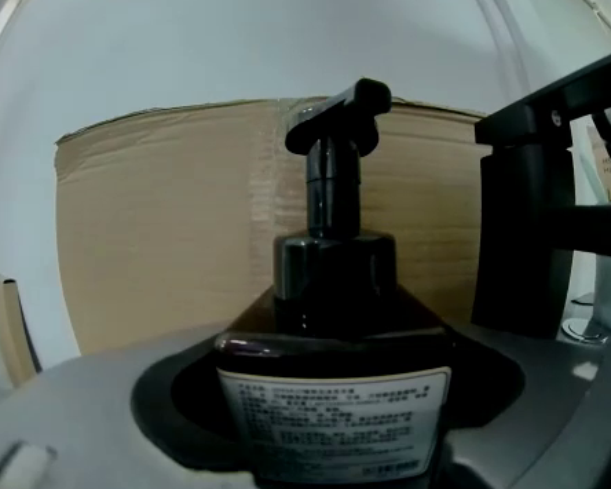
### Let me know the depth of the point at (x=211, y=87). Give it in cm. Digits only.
18.3

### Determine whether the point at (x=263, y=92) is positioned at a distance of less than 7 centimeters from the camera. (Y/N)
N

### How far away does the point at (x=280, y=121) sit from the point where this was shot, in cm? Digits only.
14.5

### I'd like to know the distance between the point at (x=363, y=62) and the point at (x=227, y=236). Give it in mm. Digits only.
220

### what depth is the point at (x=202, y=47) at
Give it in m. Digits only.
0.179

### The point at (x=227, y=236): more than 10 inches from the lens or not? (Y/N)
N

